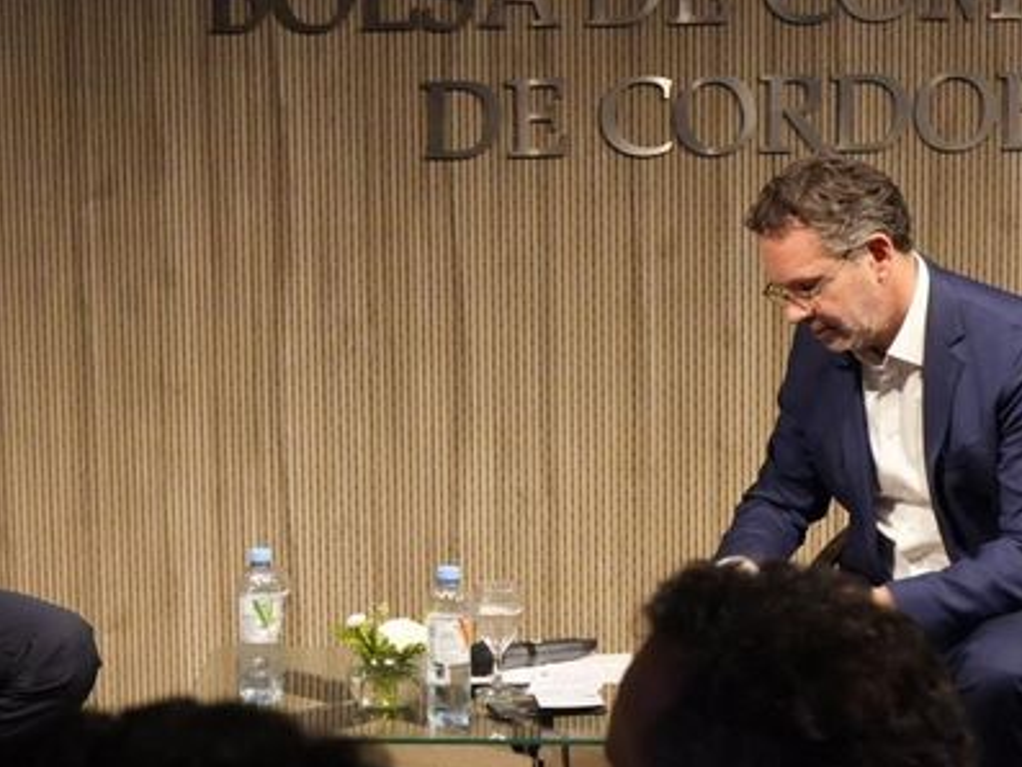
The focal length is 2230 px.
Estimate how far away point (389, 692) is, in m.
3.67
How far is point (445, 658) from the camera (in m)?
3.60
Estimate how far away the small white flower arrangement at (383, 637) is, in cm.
368.6
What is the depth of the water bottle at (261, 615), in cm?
388.7
